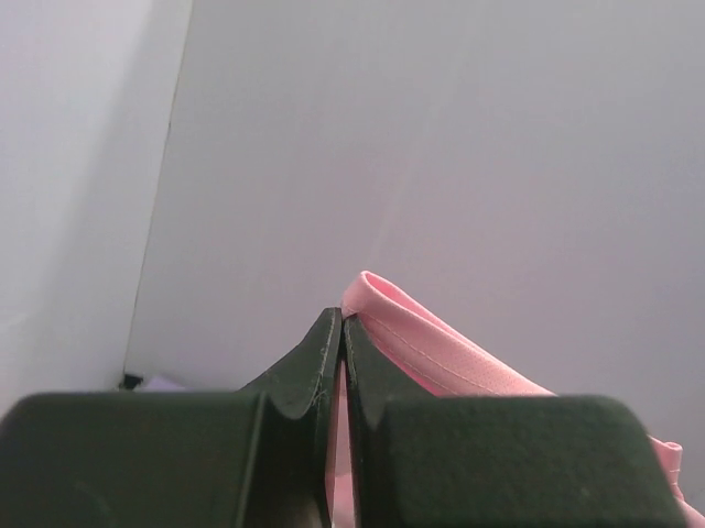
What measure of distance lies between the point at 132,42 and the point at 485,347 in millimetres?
727

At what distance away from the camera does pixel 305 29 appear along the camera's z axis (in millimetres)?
631

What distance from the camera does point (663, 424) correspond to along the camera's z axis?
82.6cm

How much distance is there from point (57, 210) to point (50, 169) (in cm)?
5.5

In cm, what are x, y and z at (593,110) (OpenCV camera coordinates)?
(37.7, -23.8, 64.5)

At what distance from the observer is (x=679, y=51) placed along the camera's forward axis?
608 mm

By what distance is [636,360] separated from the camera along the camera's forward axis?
78.4cm

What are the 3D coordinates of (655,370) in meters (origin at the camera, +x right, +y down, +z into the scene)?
(0.576, 0.189, 0.788)

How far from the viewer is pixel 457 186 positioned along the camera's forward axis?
701mm

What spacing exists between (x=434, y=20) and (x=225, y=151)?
1.230 ft

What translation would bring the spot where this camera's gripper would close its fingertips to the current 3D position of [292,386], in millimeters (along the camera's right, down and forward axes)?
(-8, 4, -69)

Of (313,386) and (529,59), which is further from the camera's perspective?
(529,59)

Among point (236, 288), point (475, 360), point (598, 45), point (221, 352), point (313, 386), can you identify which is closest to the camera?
point (313, 386)

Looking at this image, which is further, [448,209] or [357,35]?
[448,209]

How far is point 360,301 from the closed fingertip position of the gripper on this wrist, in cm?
1.2

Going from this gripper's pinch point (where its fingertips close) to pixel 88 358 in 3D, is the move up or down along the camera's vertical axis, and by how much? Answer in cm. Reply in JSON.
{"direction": "down", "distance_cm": 13.0}

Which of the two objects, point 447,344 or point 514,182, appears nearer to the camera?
point 447,344

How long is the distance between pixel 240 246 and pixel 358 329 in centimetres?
67.4

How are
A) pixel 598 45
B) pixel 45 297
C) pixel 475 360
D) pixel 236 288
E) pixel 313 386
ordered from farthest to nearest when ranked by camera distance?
pixel 236 288 → pixel 598 45 → pixel 45 297 → pixel 475 360 → pixel 313 386

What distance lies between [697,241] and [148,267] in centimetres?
94.5

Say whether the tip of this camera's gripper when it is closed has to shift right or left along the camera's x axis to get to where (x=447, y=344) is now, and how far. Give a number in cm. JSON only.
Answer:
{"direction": "right", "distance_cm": 3.9}

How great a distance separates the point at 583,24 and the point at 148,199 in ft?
2.343

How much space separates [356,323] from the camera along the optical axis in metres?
0.126

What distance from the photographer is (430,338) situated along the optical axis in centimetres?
15.6

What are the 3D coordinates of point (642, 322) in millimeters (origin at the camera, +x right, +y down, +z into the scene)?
(530, 97, 758)

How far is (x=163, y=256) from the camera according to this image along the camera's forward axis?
0.780m

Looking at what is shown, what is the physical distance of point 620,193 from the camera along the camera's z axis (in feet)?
2.244
